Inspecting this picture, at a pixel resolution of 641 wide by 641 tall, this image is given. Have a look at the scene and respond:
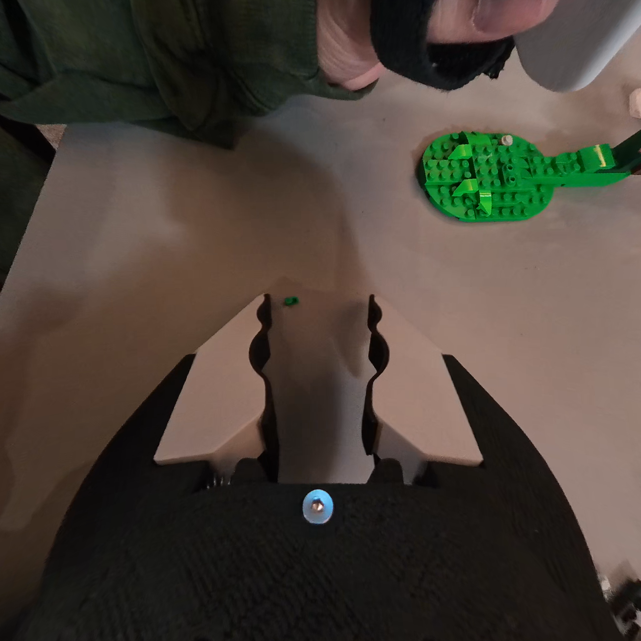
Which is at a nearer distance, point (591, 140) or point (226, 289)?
point (226, 289)

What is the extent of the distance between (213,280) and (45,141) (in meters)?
0.152

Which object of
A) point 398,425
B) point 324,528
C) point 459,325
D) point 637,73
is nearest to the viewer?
point 324,528

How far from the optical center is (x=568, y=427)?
0.527 feet

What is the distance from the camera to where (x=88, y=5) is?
11.8cm

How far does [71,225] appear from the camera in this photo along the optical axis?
0.153m

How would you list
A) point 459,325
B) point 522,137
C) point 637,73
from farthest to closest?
point 637,73
point 522,137
point 459,325

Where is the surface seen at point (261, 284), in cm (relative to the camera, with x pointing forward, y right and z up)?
(15.8, -3.5, 2.1)

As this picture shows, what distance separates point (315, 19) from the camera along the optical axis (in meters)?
0.097

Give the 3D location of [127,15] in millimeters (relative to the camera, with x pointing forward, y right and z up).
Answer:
(122, -87, 138)

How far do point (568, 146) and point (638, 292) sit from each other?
0.375 feet

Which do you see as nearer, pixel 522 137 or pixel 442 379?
pixel 442 379

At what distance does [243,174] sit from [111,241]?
0.086m

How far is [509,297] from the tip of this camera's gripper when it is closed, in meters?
0.122

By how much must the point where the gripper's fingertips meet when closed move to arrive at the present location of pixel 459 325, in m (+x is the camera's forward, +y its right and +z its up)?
(0.012, 0.086, -0.016)

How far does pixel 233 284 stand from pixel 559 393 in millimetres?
206

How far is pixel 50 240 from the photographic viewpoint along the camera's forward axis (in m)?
0.150

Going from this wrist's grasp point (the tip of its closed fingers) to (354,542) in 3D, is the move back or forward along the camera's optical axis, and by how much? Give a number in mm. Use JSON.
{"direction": "back", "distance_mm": 108}

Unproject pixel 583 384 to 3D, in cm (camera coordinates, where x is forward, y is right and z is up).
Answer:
(16.6, 16.2, -3.9)

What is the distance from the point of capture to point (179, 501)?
54 millimetres

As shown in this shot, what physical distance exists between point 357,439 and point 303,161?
17.3 cm

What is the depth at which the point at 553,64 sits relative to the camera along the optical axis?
71mm

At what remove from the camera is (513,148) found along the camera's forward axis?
0.176m

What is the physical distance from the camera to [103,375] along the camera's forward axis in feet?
0.464

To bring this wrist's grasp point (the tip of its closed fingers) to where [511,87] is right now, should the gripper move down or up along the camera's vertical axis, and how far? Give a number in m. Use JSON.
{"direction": "up", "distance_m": 0.159}

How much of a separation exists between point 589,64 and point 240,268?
14.9 cm

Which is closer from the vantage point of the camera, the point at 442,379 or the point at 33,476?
the point at 442,379
